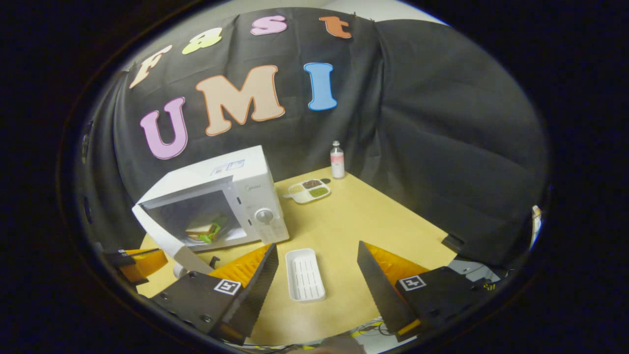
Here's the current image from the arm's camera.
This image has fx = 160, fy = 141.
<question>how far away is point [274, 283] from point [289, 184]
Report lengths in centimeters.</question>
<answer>Roughly 51.7 centimeters.</answer>
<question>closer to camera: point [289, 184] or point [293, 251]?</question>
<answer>Point [293, 251].</answer>
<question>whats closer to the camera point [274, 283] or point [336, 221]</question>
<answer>Point [274, 283].</answer>
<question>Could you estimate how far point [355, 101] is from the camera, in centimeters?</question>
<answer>Roughly 72.0 centimeters.</answer>
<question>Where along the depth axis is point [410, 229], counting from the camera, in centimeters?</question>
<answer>Roughly 39.0 centimeters.</answer>
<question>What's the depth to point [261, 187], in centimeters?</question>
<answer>Roughly 32.0 centimeters.</answer>
